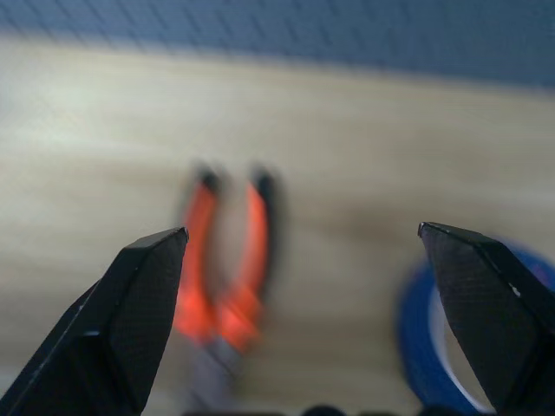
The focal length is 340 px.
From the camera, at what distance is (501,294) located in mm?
68

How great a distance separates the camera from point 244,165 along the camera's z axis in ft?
0.716

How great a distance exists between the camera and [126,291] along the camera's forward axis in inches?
2.63

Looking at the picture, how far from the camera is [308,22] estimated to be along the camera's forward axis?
233 mm

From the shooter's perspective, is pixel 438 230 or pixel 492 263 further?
pixel 438 230

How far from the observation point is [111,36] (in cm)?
25.6

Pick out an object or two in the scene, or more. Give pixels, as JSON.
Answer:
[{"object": "blue tape", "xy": [424, 339]}]

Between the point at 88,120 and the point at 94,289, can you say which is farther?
the point at 88,120

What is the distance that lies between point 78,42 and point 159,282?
0.261m

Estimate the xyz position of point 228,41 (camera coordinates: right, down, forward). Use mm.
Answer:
(-34, -123, 249)

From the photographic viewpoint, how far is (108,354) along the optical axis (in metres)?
0.061

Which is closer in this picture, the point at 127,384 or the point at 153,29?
the point at 127,384

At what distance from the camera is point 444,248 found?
0.092m

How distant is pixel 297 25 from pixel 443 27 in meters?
0.097

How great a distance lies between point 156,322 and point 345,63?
235 millimetres

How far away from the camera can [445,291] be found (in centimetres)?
9.1

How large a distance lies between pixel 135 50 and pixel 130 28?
0.052 feet

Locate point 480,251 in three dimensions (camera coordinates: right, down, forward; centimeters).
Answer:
(4.7, 1.0, 7.6)
